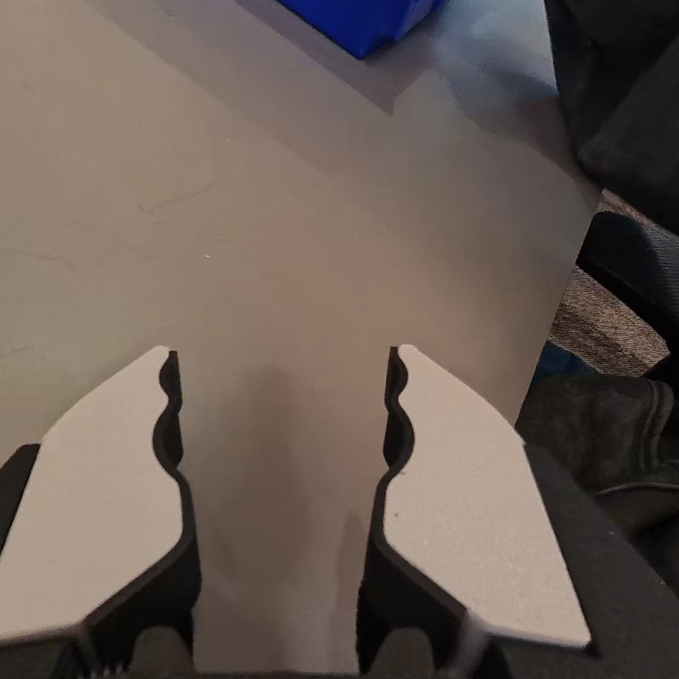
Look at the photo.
**Compare point column 501, row 76 with point column 58, row 178: which one is closer to the camera? Tell me briefly.**
Going with point column 58, row 178.

**Looking at this photo, what's the depth of point column 603, row 177? Tell me briefly.**
Close to 37.7 cm.

**If you stretched a string from point column 501, row 76 straight to point column 603, row 177, how long would it be? Tell me briefly.**
About 12.0 cm apart.

**Tell me which of point column 468, row 437 and point column 53, row 50 is more distant from the lens. Tell me briefly.**
I'd go with point column 53, row 50.

**Let me check the distance from point column 58, row 178 to point column 234, row 416. Tell me briefly.**
It comes to 14.4 cm.

**48 cm — is point column 234, row 416 closer than that to the camera? (Y/N)**
Y

